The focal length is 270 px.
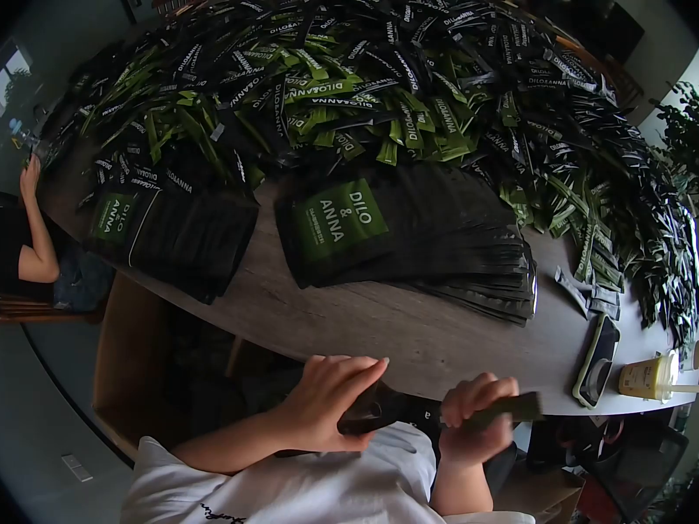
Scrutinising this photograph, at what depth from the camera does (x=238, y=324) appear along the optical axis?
11.33 inches

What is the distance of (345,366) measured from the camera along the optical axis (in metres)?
0.229

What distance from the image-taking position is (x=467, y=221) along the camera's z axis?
283mm

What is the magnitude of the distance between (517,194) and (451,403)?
287mm

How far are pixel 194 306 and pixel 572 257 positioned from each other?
560 mm

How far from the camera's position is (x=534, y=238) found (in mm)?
333

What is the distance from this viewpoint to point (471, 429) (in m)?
0.181

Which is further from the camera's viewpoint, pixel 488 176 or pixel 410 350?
pixel 488 176

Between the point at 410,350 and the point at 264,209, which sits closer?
the point at 410,350

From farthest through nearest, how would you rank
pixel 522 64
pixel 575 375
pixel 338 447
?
1. pixel 522 64
2. pixel 575 375
3. pixel 338 447

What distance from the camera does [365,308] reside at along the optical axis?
0.299m

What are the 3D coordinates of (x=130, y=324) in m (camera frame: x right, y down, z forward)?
(-0.877, 0.252, 0.787)

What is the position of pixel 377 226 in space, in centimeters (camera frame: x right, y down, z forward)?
(3.0, -3.8, 29.0)

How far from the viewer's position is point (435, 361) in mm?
282

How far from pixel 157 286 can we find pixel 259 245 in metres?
0.154

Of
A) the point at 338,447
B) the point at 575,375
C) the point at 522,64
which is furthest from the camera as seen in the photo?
the point at 522,64

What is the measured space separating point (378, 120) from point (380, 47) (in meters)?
0.180

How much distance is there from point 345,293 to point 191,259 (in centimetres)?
18.9

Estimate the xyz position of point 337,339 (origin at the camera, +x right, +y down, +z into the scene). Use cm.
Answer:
(-1.3, 8.6, 28.7)

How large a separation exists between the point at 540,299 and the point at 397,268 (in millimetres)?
213

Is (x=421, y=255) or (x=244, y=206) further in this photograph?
(x=244, y=206)

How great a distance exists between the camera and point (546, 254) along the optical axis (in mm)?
325

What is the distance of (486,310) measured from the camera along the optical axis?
29.4 centimetres
